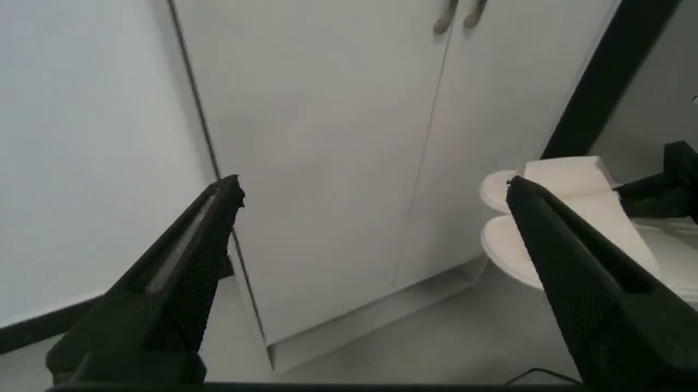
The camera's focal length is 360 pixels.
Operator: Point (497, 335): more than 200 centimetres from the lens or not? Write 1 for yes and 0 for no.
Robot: 0
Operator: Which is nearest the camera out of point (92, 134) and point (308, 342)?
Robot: Point (92, 134)
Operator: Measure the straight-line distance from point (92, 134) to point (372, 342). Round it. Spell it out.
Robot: Sixty-seven centimetres
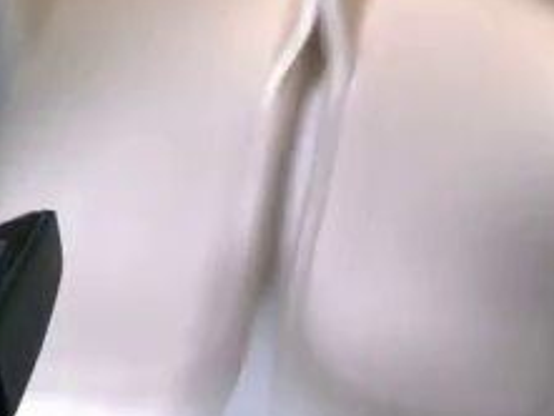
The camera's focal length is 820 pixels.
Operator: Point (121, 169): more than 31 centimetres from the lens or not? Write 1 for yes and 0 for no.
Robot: 0
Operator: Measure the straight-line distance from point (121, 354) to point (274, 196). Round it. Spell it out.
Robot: Six centimetres
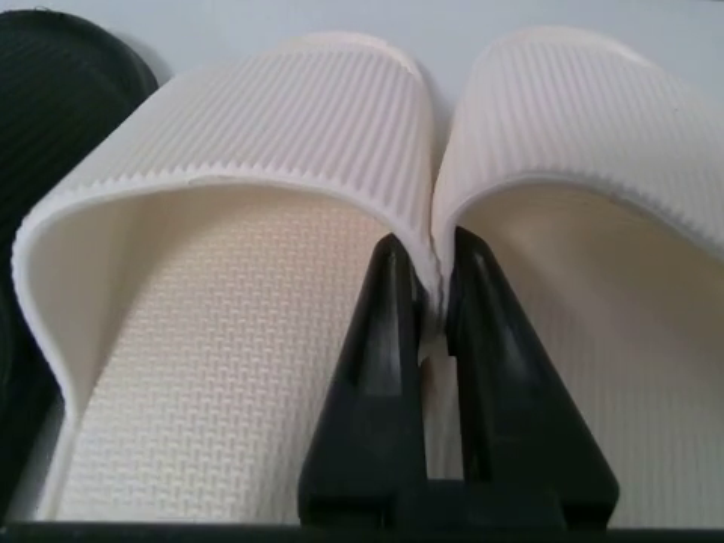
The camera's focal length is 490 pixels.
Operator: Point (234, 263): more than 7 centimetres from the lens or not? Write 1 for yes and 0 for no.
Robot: 1
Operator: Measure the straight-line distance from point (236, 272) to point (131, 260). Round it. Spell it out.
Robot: Three centimetres
